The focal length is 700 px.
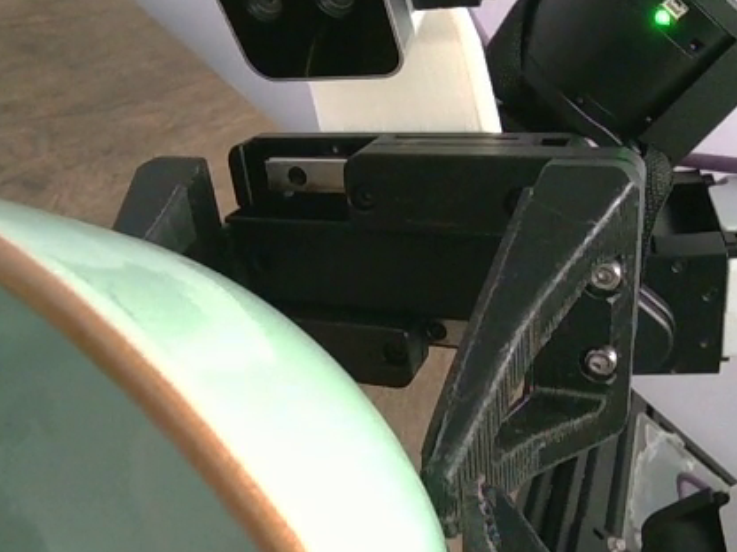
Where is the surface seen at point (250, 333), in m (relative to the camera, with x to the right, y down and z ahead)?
(-0.014, 0.007, 0.084)

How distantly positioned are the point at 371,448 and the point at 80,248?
40mm

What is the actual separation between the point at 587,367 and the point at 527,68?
0.118 meters

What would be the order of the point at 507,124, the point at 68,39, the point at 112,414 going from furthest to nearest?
the point at 68,39 > the point at 507,124 > the point at 112,414

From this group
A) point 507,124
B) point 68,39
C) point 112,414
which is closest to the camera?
point 112,414

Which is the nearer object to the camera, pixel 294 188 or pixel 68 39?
pixel 294 188

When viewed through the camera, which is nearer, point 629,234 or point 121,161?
point 629,234

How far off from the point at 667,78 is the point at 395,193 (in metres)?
0.105

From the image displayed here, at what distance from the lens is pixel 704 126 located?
222mm

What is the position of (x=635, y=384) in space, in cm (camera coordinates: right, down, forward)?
(28.2, 11.5, 71.4)

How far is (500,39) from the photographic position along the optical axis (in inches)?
9.27

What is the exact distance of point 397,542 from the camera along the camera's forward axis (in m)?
0.074

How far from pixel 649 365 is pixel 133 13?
58.7cm

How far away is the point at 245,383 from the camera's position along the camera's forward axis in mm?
71

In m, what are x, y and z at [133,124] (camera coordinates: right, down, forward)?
(-0.183, -0.119, 0.559)

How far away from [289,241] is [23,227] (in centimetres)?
12.8

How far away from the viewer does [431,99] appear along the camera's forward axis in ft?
0.585

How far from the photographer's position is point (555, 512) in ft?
1.749

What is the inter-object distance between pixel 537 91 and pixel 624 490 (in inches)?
18.64

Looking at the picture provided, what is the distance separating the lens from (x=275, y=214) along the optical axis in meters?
0.201

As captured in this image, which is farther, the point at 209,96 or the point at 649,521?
the point at 209,96

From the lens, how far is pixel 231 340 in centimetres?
7.8

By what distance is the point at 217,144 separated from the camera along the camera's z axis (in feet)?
1.976
